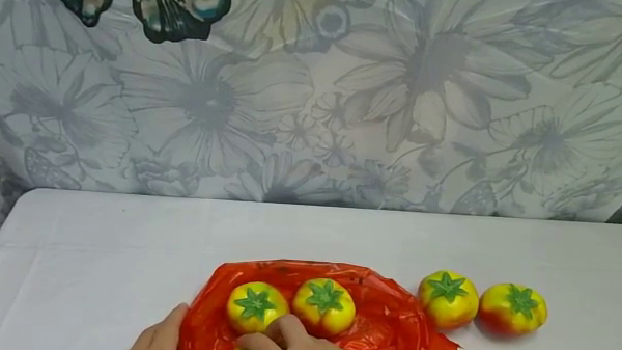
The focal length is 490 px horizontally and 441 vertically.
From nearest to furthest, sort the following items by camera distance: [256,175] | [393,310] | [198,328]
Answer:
1. [198,328]
2. [393,310]
3. [256,175]

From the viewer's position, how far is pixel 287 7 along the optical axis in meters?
0.529

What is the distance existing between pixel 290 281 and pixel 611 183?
1.565 feet

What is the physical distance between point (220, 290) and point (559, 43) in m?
0.451

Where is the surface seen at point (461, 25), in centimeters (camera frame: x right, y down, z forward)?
(15.1, -16.4, 51.6)

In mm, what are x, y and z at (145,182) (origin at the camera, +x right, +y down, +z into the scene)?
(-234, 13, 687)

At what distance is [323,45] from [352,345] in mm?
373

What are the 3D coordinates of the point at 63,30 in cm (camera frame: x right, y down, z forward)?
(-25.1, -16.1, 51.2)

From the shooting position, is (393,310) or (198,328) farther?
(393,310)

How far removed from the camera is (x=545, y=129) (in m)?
0.598

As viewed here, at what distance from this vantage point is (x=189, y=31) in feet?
1.673

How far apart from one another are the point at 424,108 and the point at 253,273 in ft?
0.985

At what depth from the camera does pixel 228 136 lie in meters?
0.622

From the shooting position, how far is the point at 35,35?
20.38 inches

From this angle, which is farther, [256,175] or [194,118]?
[256,175]

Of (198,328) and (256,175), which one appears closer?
(198,328)

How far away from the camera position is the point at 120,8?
1.584 feet

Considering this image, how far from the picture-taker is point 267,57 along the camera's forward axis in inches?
21.93

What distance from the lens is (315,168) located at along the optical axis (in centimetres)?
69.7

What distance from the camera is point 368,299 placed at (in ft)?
1.855

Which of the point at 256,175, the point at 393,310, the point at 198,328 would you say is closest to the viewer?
the point at 198,328

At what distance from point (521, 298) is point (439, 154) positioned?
0.222m

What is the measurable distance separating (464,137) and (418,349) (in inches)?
11.52
